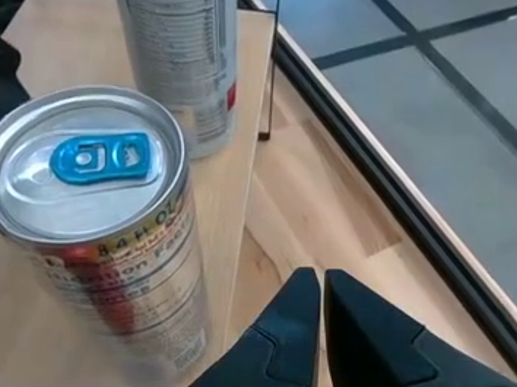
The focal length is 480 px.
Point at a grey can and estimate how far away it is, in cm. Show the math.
Location: (81, 171)
Edges: (48, 287), (187, 164)
Apparent span = sqrt((187 - 48)^2 + (287 - 164)^2) = 186 px
Actual span: about 4.7 cm
Depth = focal length * actual span / apparent span = 480 * 4.7 / 186 = 12.1 cm
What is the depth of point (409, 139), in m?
1.692
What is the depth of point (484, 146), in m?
1.697
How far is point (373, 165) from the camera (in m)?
0.479
